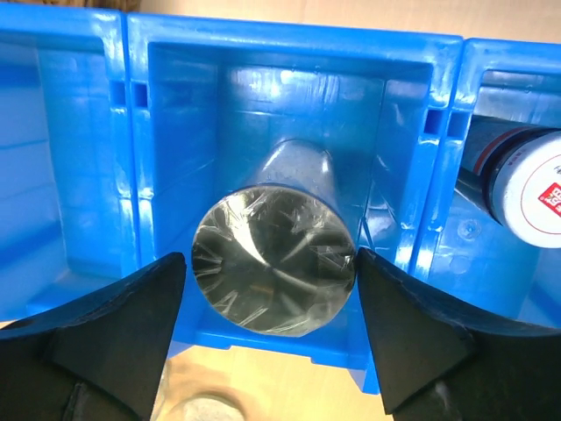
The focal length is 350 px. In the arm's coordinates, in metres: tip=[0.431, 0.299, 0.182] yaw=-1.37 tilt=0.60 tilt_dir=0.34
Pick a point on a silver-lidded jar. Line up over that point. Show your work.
Silver-lidded jar: at (273, 246)
Spot straight below the gripper: (270, 257)
Gap right in the picture ≈ 0.003 m
Gap up in the picture ≈ 0.009 m
Picture right, in the arm's axes = (cos(yaw), sin(yaw)) = (cos(-1.37), sin(-1.37)) = (0.199, -0.980)
Picture up, in the arm's axes = (-sin(yaw), cos(yaw)) = (0.980, 0.199)
Move = gap right × picture right + gap up × picture up = 0.003 × (0.199, -0.980) + 0.009 × (0.980, 0.199) = (0.009, -0.001) m
Goal = tip + move = (0.431, 0.299) + (0.009, -0.001) = (0.440, 0.298) m
Length of the move = √(0.009² + (-0.001)²) = 0.009 m
Lined up to begin with (within 0.02 m)? 0.009 < 0.02, so yes
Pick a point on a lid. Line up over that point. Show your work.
Lid: at (527, 189)
Spot straight below the gripper: (270, 257)
Gap right in the picture ≈ 0.128 m
Gap up in the picture ≈ 0.021 m
Picture right, in the arm's axes = (cos(yaw), sin(yaw)) = (cos(-1.37), sin(-1.37)) = (0.199, -0.980)
Picture up, in the arm's axes = (-sin(yaw), cos(yaw)) = (0.980, 0.199)
Move = gap right × picture right + gap up × picture up = 0.128 × (0.199, -0.980) + 0.021 × (0.980, 0.199) = (0.046, -0.121) m
Goal = tip + move = (0.431, 0.299) + (0.046, -0.121) = (0.477, 0.178) m
Length of the move = √(0.046² + (-0.121)²) = 0.129 m
Lined up to begin with (within 0.02 m)? 0.129 ≥ 0.02, so no
